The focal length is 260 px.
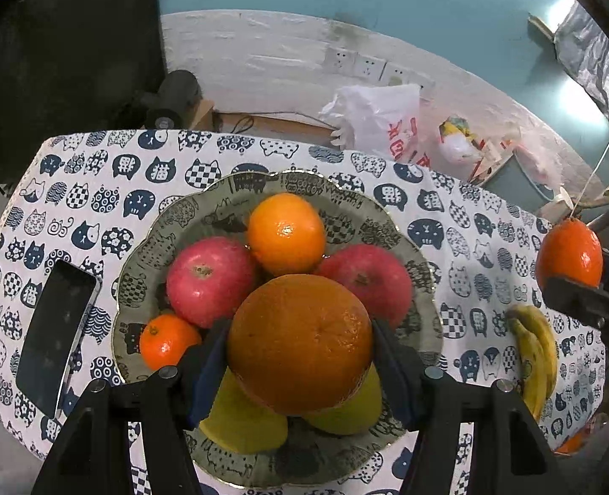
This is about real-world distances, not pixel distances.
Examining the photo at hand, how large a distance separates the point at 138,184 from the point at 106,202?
4.5 centimetres

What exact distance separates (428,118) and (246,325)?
88.2 centimetres

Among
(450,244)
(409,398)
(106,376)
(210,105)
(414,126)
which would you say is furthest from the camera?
(210,105)

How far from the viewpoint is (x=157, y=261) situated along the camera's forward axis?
187mm

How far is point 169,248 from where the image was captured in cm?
19.4

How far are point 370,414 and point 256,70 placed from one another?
0.831 m

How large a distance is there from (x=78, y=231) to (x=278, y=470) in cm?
30.2

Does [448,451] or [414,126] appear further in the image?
[414,126]

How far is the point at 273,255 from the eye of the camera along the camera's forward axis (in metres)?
0.181

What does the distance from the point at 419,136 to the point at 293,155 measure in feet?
1.999

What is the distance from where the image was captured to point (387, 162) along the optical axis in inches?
11.20

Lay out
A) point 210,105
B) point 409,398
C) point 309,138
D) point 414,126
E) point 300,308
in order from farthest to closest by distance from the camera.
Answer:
point 309,138
point 210,105
point 414,126
point 300,308
point 409,398

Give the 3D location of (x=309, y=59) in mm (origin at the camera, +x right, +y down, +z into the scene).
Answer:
(17, -536, 598)

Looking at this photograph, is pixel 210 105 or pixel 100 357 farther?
pixel 210 105

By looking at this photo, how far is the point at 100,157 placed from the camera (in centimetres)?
23.4

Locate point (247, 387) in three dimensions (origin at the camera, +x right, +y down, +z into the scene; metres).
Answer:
(-0.022, 0.053, 0.087)

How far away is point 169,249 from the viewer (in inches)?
7.63

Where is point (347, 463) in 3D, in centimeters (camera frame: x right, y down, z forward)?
(3.0, 14.2, 12.6)

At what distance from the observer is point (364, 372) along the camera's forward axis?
9.3 centimetres

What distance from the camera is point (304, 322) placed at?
0.293 feet

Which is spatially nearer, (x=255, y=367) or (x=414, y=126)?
(x=255, y=367)

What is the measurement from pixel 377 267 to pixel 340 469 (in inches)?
5.53

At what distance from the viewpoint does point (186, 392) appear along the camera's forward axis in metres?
0.065
